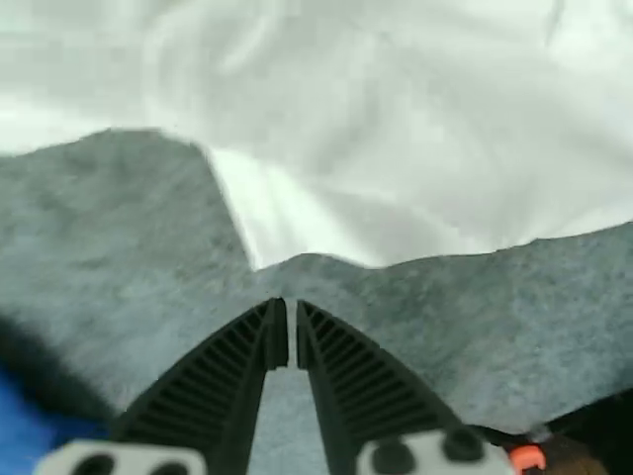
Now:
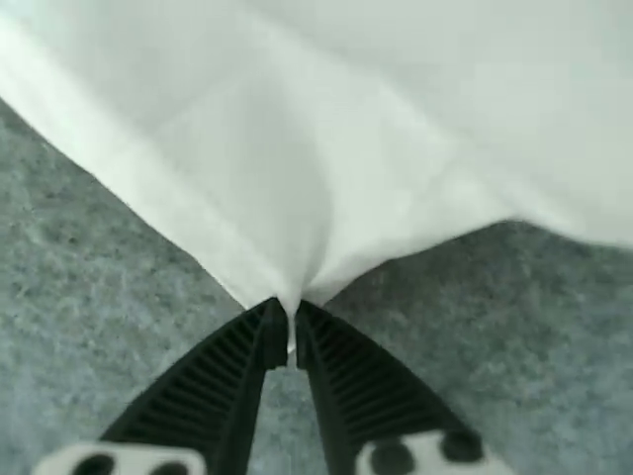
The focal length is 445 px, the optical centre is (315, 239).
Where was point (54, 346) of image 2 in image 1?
[194, 308]
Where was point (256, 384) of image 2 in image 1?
on the gripper
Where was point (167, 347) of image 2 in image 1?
hidden
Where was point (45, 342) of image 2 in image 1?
[187, 305]
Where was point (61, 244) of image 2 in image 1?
[221, 246]
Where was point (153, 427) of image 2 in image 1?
on the gripper
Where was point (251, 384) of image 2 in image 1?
on the gripper
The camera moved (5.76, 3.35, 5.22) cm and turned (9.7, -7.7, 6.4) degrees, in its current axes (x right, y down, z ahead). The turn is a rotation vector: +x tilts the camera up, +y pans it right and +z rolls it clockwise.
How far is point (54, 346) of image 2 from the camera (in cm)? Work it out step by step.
Match in image 1: (194, 308)
Lens distortion: small
Corrected for the turn = (194, 308) rotated by (-9.7, 7.7, -6.4) degrees = (265, 395)
Disparity in x = 265 − 54 = 211 px
Pixels from centre = 265 − 315 = -50 px
Depth = (focal length × move right − pixels from centre × move ahead) / disparity = (445 × 5.76 − (-50) × 5.22) / 211 = (2563.2 − (-261)) / 211 = 2824.2 / 211 = 13.4 cm
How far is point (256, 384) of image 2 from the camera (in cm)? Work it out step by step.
Match in image 1: it moves with the camera, so can't triangulate
Depth ≈ 10.7 cm
